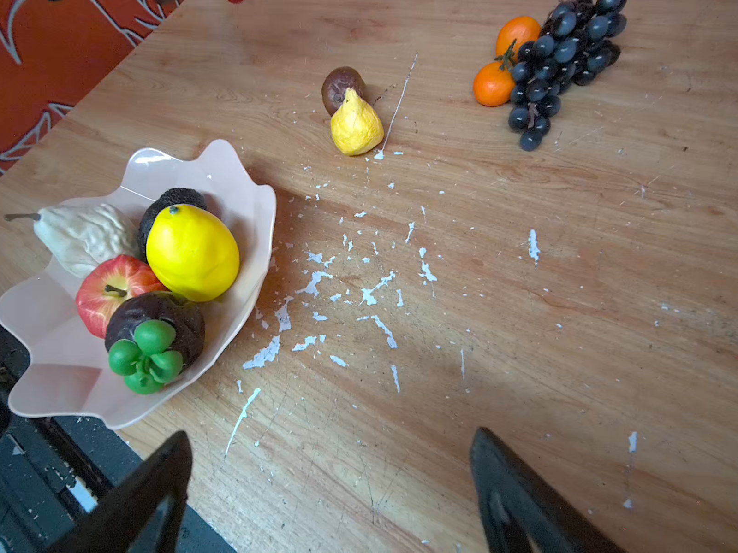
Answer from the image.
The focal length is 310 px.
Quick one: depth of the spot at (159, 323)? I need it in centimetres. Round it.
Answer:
19 cm
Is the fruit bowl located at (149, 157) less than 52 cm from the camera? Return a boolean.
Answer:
true
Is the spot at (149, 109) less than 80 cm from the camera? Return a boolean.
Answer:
true
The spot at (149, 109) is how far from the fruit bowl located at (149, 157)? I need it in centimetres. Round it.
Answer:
22 cm
